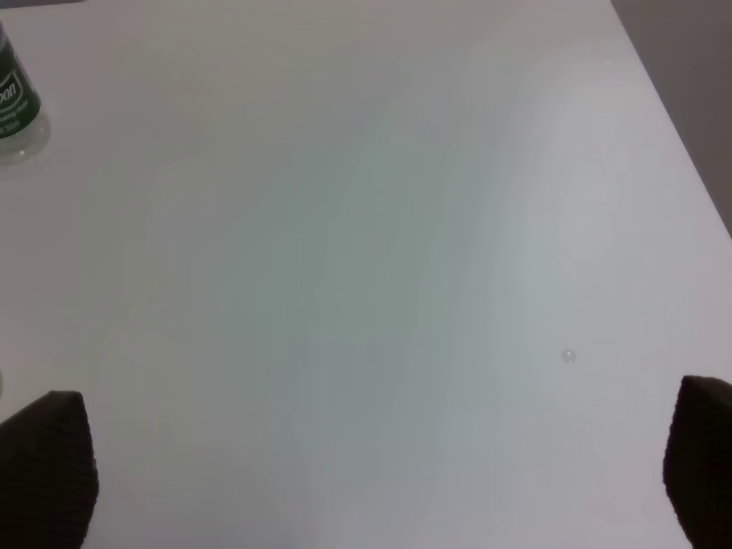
Question: So how far away from us is the spot at pixel 71,324 in this picture (cm)?
Answer: 39.1cm

Question: From where the camera is, is the spot at pixel 566,524 the more distant one compared to the spot at pixel 360,148?
Answer: no

Question: Given 74cm, is the spot at pixel 512,340 nearer the camera than that?
Answer: yes

Question: Less than 18cm from the camera: is that where the spot at pixel 87,313 is?
Answer: no

Question: Work out how far the spot at pixel 439,373 is from the camera's viewpoint. Answer in cm.
Answer: 37.3cm

Question: Checking: how far is the spot at pixel 192,246 from my camera right now (cm)?
Answer: 42.5cm

Question: I want to know how far the spot at pixel 360,148 is from the spot at pixel 192,246. Answer in cm.
Answer: 13.6cm

